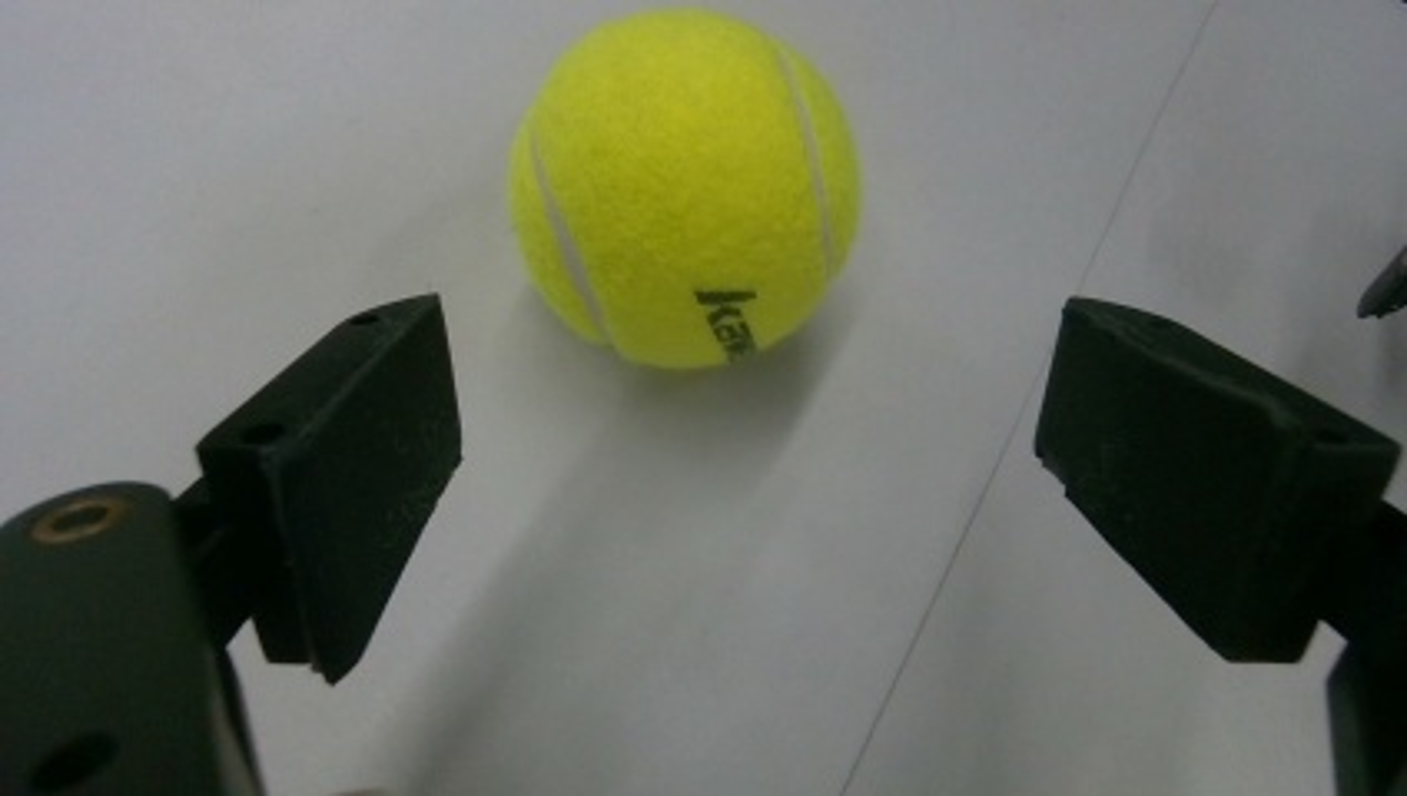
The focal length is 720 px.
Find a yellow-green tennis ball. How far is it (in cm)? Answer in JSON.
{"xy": [685, 170], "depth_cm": 11.2}
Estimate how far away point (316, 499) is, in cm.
6.9
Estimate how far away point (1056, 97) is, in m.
0.226
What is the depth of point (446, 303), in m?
0.160
